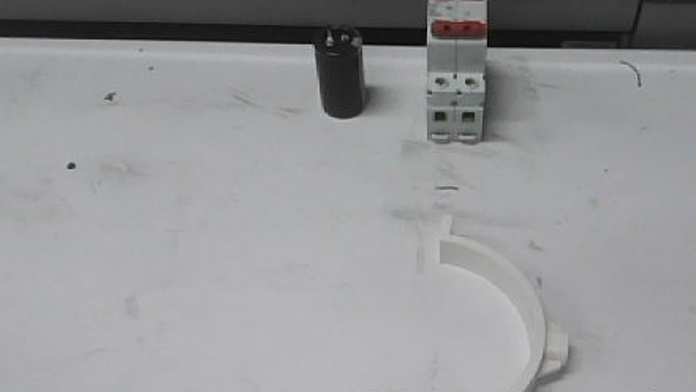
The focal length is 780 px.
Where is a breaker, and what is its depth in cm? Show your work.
Location: (457, 19)
Opposite edges: (427, 68), (484, 68)
Apparent span = 484 - 427 = 57 px
True span ≈ 3.4 cm
Distance from the camera = focal length × true span / apparent span = 780 × 3.4 / 57 = 46.5 cm
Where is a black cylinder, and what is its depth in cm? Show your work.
Location: (339, 43)
Opposite edges: (336, 27), (343, 118)
Apparent span = √((343 - 336)² + (118 - 27)²) = 91 px
True span ≈ 5.7 cm
Distance from the camera = focal length × true span / apparent span = 780 × 5.7 / 91 = 48.9 cm
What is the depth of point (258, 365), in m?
0.405
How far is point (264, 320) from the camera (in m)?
0.421
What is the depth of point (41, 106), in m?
0.519
